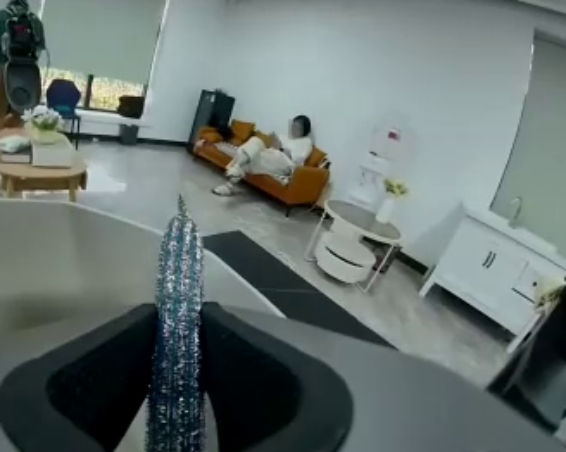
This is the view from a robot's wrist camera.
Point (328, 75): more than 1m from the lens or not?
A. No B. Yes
B. Yes
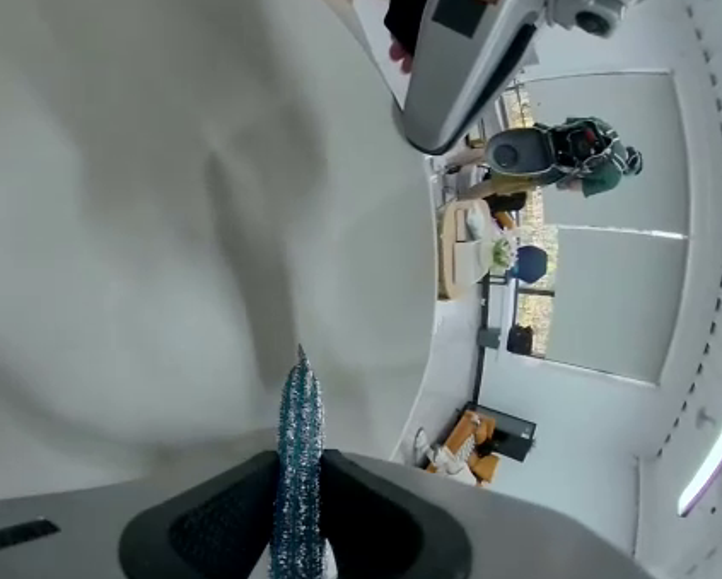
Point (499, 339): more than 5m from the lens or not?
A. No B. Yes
A. No
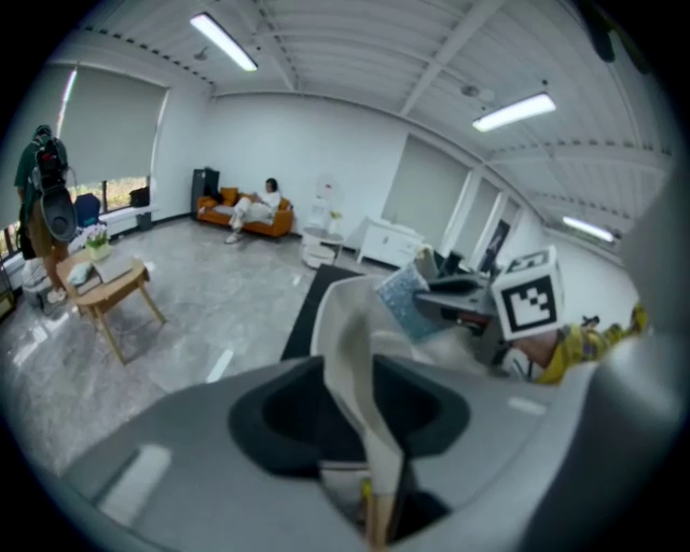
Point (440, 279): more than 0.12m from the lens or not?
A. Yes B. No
A. Yes
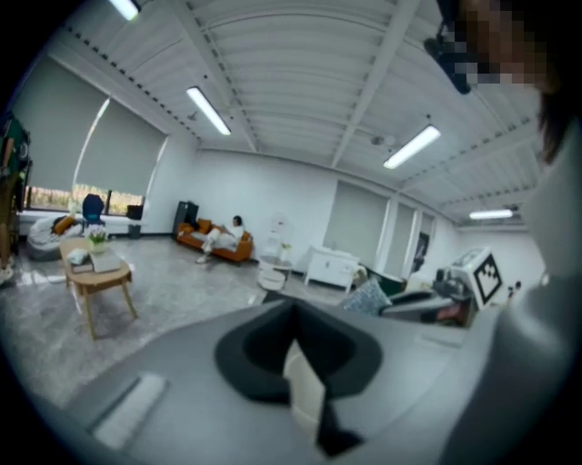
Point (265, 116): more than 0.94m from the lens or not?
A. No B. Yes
B. Yes
